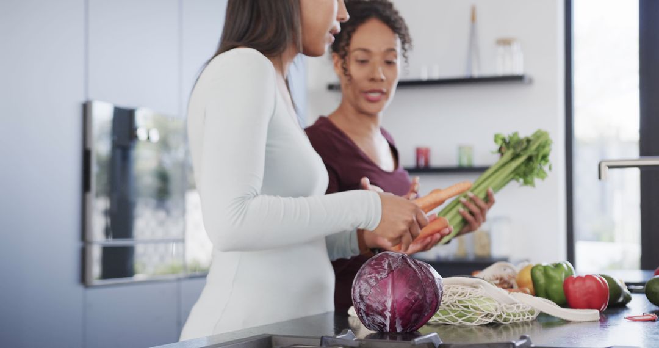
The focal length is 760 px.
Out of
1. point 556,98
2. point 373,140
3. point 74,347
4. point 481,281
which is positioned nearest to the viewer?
point 481,281

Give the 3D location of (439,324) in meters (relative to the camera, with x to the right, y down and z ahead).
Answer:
(0.18, 0.25, 1.25)

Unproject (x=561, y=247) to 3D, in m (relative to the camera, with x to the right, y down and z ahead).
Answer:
(1.34, 0.43, 4.38)

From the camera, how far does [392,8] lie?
7.50ft

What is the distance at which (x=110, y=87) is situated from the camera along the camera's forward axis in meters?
3.10

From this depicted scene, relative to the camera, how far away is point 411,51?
185 inches

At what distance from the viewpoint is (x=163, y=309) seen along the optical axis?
133 inches

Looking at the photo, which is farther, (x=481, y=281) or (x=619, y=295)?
(x=619, y=295)

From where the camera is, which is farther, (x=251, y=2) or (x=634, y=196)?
(x=634, y=196)

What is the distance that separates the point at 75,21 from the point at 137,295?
115cm

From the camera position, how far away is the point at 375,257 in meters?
1.08

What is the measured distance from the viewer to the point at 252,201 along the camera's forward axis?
1180mm

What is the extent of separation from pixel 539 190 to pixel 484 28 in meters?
1.02

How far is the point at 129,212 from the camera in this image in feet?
10.4

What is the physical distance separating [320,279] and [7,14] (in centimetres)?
179

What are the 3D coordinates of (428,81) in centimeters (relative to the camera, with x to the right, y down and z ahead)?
(59, -55, 454)

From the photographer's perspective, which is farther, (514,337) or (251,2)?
(251,2)

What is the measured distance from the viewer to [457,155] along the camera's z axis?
457 cm

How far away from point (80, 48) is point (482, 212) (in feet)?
5.71

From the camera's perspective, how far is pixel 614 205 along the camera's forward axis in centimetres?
444

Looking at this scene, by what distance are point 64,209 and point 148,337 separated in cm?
74

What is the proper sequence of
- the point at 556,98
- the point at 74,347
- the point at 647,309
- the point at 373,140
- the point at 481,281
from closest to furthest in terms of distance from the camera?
1. the point at 481,281
2. the point at 647,309
3. the point at 373,140
4. the point at 74,347
5. the point at 556,98

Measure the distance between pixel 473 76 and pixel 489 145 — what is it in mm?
420
